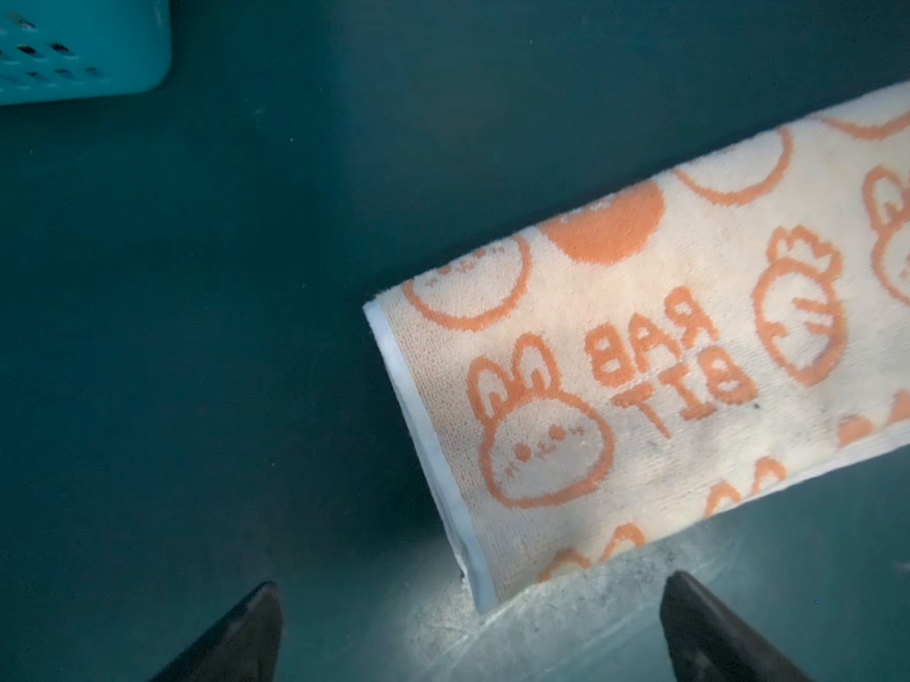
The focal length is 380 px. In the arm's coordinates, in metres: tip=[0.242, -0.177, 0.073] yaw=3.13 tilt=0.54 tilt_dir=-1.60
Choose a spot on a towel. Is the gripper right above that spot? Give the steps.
Towel: pixel (698, 330)
Where the gripper would land: (465, 534)
Gap right in the picture: about 0.083 m
Gap up in the picture: about 0.065 m
Picture right, in the arm's axes = (cos(yaw), sin(yaw)) = (cos(3.13), sin(3.13)) = (-1.000, 0.012)
Picture up, in the arm's axes = (-sin(yaw), cos(yaw)) = (-0.012, -1.000)
Move = gap right * picture right + gap up * picture up = 0.083 * (-1.000, 0.012) + 0.065 * (-0.012, -1.000) = (-0.084, -0.064) m
Goal = tip + move = (0.242, -0.177) + (-0.084, -0.064) = (0.158, -0.241) m
Length of the move = sqrt((-0.084)^2 + (-0.064)^2) = 0.106 m
Lined up (within 0.02 m)? 0.106 >= 0.02, so no
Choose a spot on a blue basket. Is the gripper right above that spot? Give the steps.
Blue basket: pixel (48, 53)
Where the gripper would land: (465, 534)
Gap right in the picture: about -0.154 m
Gap up in the picture: about 0.162 m
Picture right, in the arm's axes = (cos(yaw), sin(yaw)) = (cos(3.13), sin(3.13)) = (-1.000, 0.012)
Picture up, in the arm's axes = (-sin(yaw), cos(yaw)) = (-0.012, -1.000)
Move = gap right * picture right + gap up * picture up = -0.154 * (-1.000, 0.012) + 0.162 * (-0.012, -1.000) = (0.152, -0.164) m
Goal = tip + move = (0.242, -0.177) + (0.152, -0.164) = (0.394, -0.341) m
Length of the move = sqrt(0.152^2 + (-0.164)^2) = 0.224 m
Lined up (within 0.02 m)? 0.224 >= 0.02, so no
